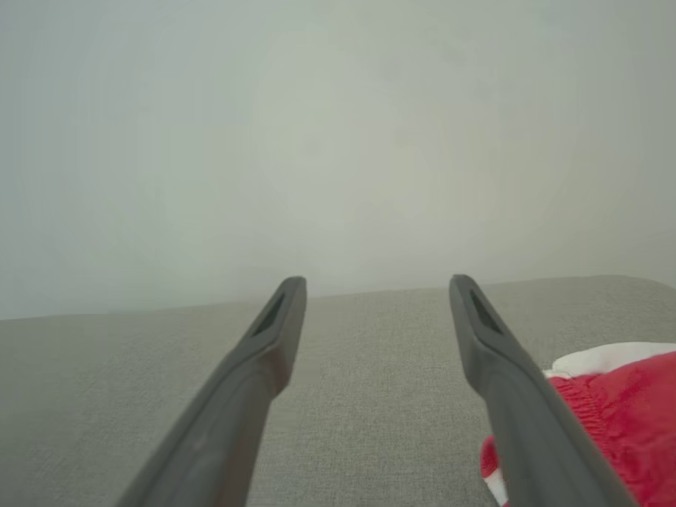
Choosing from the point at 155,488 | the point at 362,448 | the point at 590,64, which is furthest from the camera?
the point at 590,64

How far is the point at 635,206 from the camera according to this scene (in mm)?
383

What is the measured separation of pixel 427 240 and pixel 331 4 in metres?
0.296

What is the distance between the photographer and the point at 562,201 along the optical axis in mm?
410

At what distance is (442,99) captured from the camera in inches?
16.06

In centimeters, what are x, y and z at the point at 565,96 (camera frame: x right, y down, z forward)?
(25.1, -17.4, 36.4)

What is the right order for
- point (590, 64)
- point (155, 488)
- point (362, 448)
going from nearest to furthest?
point (155, 488) < point (362, 448) < point (590, 64)

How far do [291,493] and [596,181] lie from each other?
43.6cm

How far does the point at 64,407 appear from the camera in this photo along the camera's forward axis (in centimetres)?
27.9

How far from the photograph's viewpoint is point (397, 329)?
323 mm

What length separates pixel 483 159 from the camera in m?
0.420

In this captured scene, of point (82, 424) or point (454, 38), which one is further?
point (454, 38)

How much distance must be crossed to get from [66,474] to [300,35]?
439mm

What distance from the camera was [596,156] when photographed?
37.7 centimetres

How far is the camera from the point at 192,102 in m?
0.463

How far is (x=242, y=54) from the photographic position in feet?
1.415

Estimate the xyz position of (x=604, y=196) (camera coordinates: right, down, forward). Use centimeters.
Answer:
(31.7, -6.8, 39.1)

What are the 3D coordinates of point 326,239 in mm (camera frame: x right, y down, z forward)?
(-14, -19, 490)

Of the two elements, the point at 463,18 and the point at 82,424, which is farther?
the point at 463,18

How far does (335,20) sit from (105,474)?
0.452m

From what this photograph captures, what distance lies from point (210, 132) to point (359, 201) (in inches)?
7.98

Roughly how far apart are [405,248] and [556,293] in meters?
0.190

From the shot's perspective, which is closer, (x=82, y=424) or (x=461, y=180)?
(x=82, y=424)
